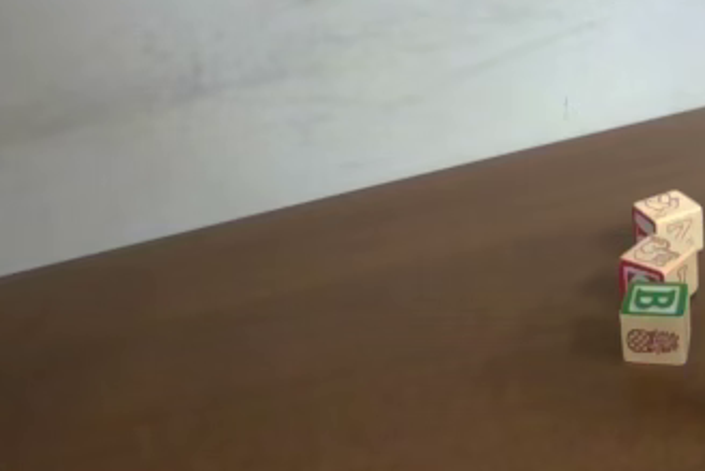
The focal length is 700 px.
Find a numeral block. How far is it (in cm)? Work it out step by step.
Location: (669, 216)
Endpoints: (635, 220), (701, 220)
Apparent size = 701 - 635 = 66 px
Actual size ~ 3.8 cm
Distance = focal length * actual size / apparent size = 700 * 3.8 / 66 = 40.3 cm
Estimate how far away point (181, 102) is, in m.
0.58
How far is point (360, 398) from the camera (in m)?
0.39
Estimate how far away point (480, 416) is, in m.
0.35
